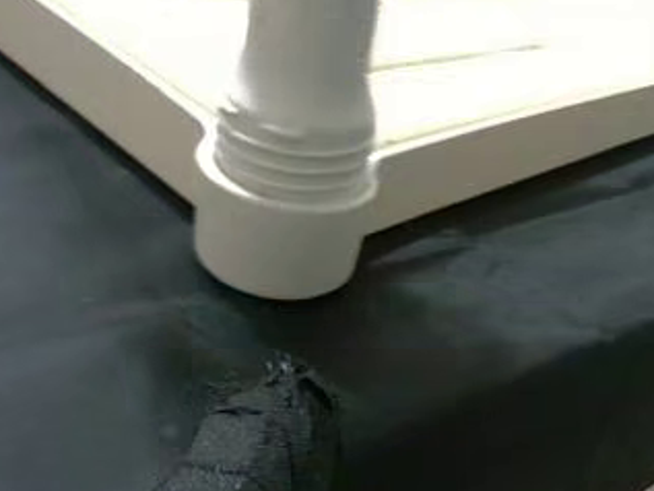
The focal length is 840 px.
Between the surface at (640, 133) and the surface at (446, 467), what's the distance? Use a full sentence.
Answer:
Measured in 3D, the distance from the surface at (640, 133) to the surface at (446, 467) is 9.9 inches.
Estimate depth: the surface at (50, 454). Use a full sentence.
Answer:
From the lens, the surface at (50, 454) is about 8.2 inches away.
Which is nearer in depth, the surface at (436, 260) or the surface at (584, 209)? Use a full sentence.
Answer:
In the depth comparison of the surface at (436, 260) and the surface at (584, 209), the closer one is the surface at (436, 260).
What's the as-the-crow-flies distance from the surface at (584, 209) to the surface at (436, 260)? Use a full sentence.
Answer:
The segment joining the surface at (584, 209) and the surface at (436, 260) has a length of 3.5 inches.
